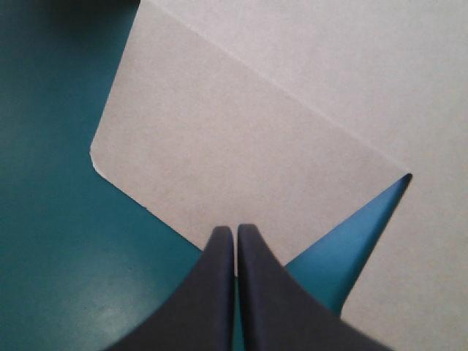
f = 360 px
| the teal-green cover at 51,255 horizontal offset from tool tip | left 0.093 meters |
| wrist cam up-down from the gripper's centerline to the teal-green cover at 51,255 | down 0.041 meters |
| axial distance tip to the teal-green cover at 51,255 | 0.057 meters |
